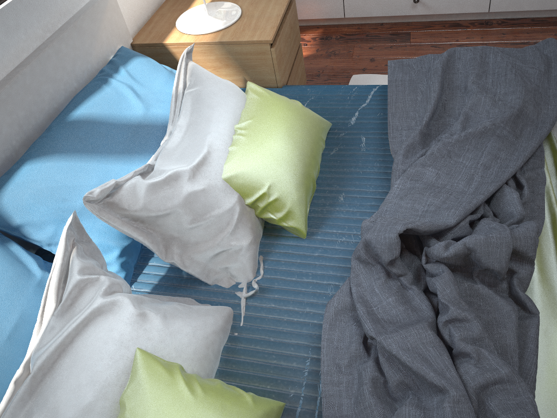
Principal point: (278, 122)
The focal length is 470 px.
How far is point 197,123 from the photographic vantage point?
1392mm

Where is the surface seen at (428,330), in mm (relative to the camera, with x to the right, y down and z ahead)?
(291, 403, 923)

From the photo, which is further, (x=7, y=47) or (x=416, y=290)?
(x=7, y=47)

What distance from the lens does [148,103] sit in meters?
1.59

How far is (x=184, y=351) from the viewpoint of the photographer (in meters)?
1.00

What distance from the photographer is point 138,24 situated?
6.69 feet

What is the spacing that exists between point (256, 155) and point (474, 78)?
757 mm

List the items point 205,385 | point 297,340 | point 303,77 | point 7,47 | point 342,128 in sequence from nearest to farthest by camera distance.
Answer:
1. point 205,385
2. point 297,340
3. point 7,47
4. point 342,128
5. point 303,77

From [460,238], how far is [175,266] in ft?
2.45

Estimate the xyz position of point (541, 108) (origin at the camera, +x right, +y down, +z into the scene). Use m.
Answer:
(0.77, -0.04, 1.40)

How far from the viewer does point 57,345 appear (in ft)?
2.98

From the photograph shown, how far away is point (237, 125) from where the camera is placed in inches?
55.2

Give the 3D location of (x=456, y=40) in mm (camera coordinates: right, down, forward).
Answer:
(941, -439, 2515)

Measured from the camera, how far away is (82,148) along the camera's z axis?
1.36 meters

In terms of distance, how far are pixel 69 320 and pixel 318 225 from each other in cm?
66

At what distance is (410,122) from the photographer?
4.78 feet

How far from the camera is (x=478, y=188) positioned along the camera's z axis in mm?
1168

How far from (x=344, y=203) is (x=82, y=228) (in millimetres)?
706

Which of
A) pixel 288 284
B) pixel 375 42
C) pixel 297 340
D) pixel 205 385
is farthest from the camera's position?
pixel 375 42

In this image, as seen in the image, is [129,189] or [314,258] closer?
[129,189]

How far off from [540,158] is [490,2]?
1530 millimetres

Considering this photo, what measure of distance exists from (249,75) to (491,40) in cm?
137

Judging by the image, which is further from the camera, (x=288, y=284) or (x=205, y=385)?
(x=288, y=284)
